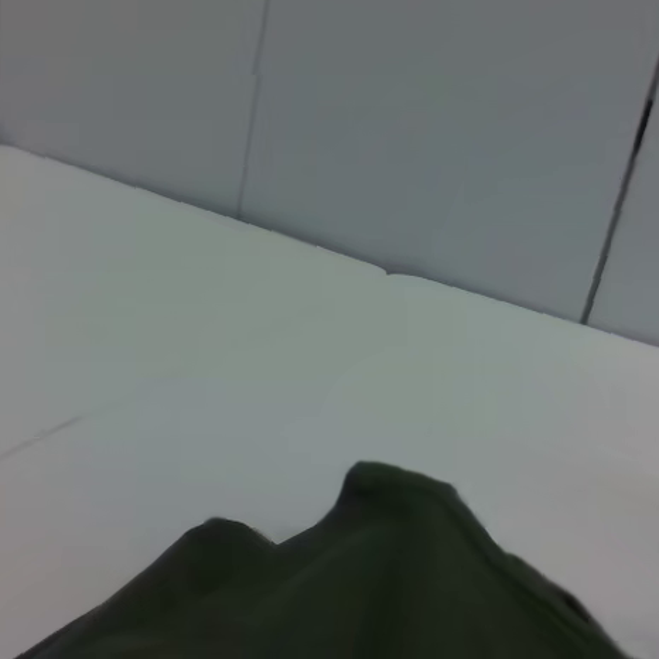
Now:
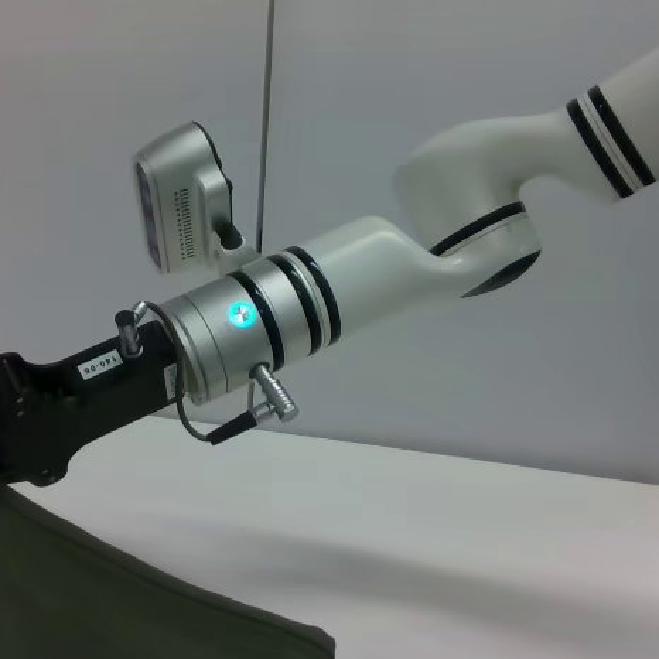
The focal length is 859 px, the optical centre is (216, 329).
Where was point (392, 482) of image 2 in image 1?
out of view
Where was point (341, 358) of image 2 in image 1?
out of view
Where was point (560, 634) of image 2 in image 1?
out of view
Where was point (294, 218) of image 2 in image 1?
out of view
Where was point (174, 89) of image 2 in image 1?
out of view
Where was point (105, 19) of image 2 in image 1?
out of view
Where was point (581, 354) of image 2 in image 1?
out of view
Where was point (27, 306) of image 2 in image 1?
[350, 153]
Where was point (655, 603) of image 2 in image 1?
out of view
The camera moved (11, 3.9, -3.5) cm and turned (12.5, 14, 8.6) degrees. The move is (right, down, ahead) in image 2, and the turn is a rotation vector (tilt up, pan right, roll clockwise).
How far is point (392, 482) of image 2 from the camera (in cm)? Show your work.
Match in image 1: out of view, so can't triangulate
Depth ~ 73.3 cm
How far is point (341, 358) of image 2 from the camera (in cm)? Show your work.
Match in image 1: out of view, so can't triangulate
Depth ~ 84.4 cm
